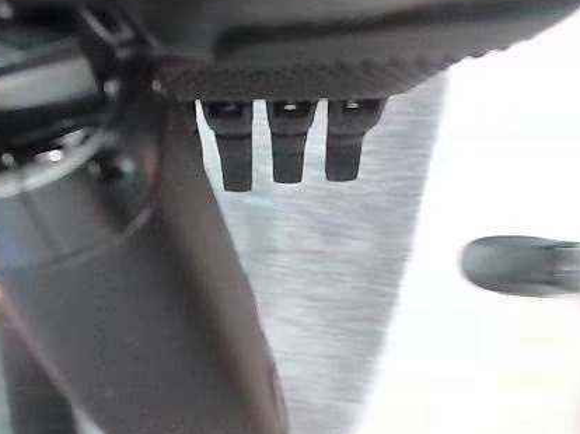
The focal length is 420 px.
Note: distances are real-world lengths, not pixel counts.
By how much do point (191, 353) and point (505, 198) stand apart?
0.54m

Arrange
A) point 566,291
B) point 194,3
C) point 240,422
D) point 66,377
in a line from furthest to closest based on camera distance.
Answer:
point 566,291, point 240,422, point 66,377, point 194,3

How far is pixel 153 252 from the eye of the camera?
7.4cm

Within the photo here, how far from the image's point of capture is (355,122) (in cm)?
12.4

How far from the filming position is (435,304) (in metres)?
0.56

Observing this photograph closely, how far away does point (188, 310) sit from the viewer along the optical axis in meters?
0.09

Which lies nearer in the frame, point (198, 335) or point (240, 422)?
point (198, 335)

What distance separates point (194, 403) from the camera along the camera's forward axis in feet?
0.34

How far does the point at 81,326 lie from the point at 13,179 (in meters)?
0.03

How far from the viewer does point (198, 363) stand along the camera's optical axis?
9.5 centimetres

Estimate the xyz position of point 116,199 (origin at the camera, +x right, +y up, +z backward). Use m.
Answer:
(-0.028, 0.003, -0.066)

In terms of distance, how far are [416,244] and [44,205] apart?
546 mm

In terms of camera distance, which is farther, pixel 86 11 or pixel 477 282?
pixel 477 282

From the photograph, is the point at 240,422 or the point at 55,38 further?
the point at 240,422

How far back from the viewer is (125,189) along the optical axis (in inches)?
2.60

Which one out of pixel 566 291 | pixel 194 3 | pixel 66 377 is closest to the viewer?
pixel 194 3

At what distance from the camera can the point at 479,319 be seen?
0.54 m

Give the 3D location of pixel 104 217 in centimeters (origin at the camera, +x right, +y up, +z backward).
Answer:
(-3.0, 0.0, -6.6)

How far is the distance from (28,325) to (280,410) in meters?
0.09

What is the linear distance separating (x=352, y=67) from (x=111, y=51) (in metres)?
0.04

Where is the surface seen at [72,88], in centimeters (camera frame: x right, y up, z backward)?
(-3.3, 1.9, -6.1)

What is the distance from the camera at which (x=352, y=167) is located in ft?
0.47
